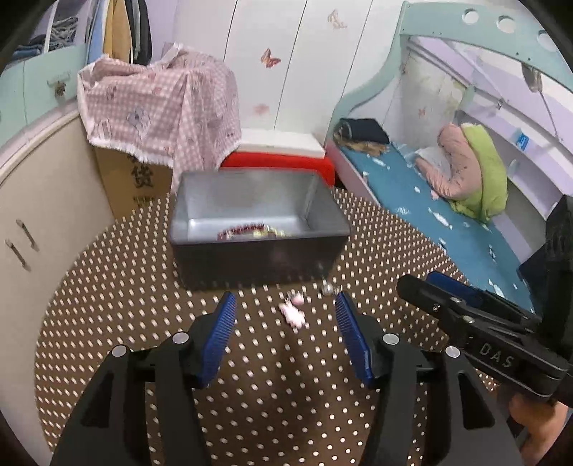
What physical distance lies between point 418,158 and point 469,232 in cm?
64.6

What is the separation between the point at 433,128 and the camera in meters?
1.453

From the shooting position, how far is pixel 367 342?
0.244 ft

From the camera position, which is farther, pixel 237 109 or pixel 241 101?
pixel 241 101

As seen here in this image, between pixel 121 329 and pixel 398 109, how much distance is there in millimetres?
1897

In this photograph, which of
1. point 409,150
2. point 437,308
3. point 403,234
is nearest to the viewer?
point 437,308

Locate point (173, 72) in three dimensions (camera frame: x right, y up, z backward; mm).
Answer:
(-352, 517, -469)

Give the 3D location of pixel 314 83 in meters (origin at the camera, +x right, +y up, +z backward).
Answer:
(0.177, 1.025, -1.182)

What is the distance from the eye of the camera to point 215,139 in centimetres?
93.9

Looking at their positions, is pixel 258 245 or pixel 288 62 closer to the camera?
pixel 258 245

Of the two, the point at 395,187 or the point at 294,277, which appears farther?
the point at 395,187

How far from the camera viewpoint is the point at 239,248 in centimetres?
15.5

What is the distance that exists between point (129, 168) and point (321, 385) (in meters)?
0.930

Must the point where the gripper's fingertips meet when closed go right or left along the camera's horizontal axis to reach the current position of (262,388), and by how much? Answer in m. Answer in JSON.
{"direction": "left", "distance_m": 0.019}

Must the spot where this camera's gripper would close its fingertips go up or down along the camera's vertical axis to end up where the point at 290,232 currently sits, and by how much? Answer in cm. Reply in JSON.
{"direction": "up", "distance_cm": 4.4}

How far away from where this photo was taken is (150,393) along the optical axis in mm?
115

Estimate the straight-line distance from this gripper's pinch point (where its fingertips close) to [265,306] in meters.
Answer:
0.069

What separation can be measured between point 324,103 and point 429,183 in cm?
89.6

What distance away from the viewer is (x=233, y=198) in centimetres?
23.3

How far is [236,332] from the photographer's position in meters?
0.170

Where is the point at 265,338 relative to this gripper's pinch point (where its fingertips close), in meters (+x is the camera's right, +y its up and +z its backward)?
(-0.018, -0.046, -0.040)

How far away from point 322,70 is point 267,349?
5.036 feet

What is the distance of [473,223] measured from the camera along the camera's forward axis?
1.058m

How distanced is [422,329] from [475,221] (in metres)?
1.451

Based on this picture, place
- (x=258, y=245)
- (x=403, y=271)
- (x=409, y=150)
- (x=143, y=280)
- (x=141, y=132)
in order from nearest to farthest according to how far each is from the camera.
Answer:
(x=258, y=245) < (x=143, y=280) < (x=403, y=271) < (x=141, y=132) < (x=409, y=150)

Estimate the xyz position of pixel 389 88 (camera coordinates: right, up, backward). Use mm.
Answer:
(737, 1102, -1208)

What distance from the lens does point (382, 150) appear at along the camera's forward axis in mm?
1311
